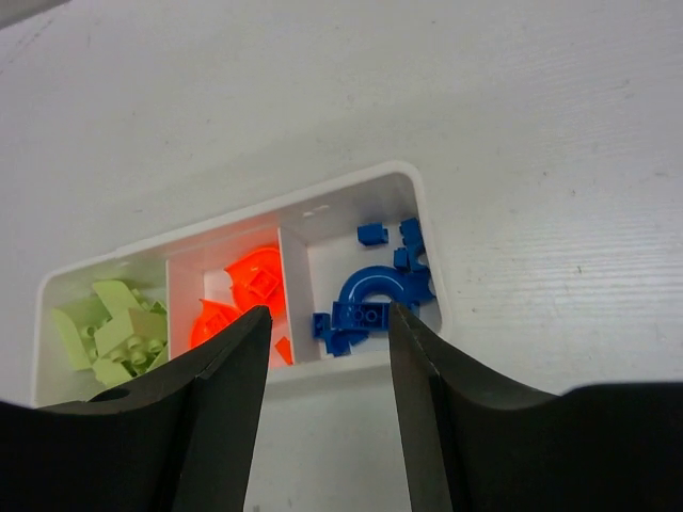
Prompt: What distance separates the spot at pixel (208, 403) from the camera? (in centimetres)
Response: Roughly 8 centimetres.

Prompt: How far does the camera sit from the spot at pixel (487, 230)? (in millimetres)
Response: Roughly 251 millimetres.

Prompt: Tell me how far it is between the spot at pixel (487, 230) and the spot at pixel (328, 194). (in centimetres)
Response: Roughly 10 centimetres.

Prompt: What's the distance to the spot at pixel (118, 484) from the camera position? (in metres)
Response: Roughly 0.06 metres.

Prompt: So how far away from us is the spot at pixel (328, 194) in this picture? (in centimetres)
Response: Roughly 23 centimetres.

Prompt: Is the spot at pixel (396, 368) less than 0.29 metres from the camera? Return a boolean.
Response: True

